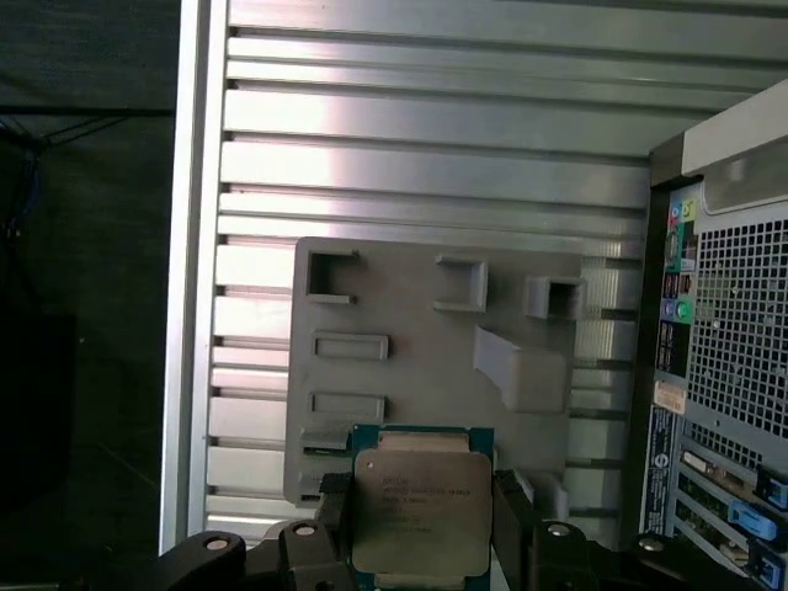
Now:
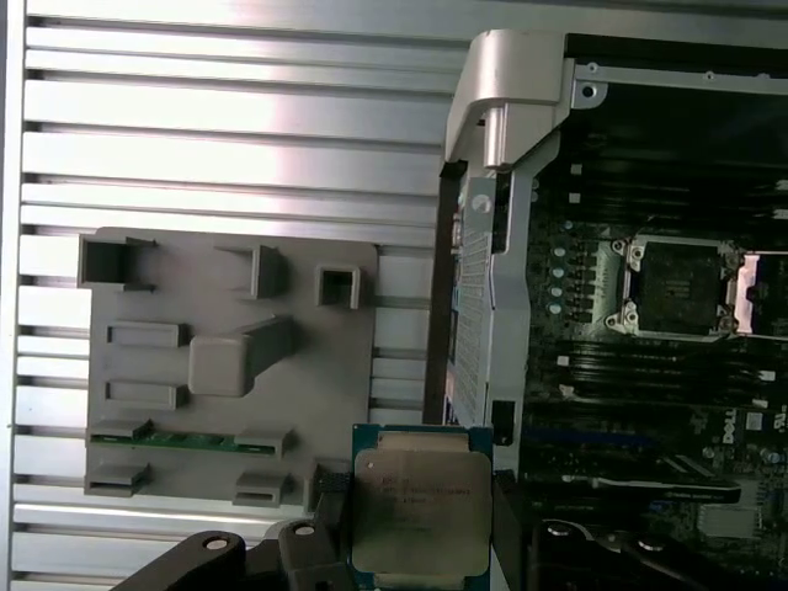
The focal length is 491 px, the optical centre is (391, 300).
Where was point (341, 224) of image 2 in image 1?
[543, 236]
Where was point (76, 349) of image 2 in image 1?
[274, 360]
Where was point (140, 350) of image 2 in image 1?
[344, 361]
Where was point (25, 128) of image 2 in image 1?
[223, 138]
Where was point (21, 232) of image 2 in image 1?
[218, 242]
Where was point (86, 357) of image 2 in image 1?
[285, 369]
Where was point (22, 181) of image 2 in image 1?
[220, 191]
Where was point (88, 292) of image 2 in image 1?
[288, 303]
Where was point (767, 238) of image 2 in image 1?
out of view
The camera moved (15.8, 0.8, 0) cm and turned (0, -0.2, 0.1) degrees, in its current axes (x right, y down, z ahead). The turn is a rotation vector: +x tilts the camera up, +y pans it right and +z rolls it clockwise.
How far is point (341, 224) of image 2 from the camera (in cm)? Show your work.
Match in image 1: (543, 236)
Lens distortion: small
With the camera's turn undone = (543, 236) rotated by (0, 0.2, -0.1) degrees = (545, 236)
Shift in x = 545 - 341 = 204 px
Pixels from centre = 545 - 391 = 154 px
Depth = (focal length * move right - pixels from centre * move ahead) / shift = (491 * 15.8 - 154 * 0) / 204 = (7757.8 - 0) / 204 = 7757.8 / 204 = 38.0 cm
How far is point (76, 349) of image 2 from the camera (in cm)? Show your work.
Match in image 1: (274, 360)
Lens distortion: small
With the camera's turn undone = (274, 360) rotated by (0, 0.2, -0.1) degrees = (276, 360)
Shift in x = 276 - 76 = 200 px
Pixels from centre = 276 - 391 = -115 px
Depth = (focal length * move right - pixels from centre * move ahead) / shift = (491 * 15.8 - (-115) * 0) / 200 = (7757.8 - 0) / 200 = 7757.8 / 200 = 38.8 cm
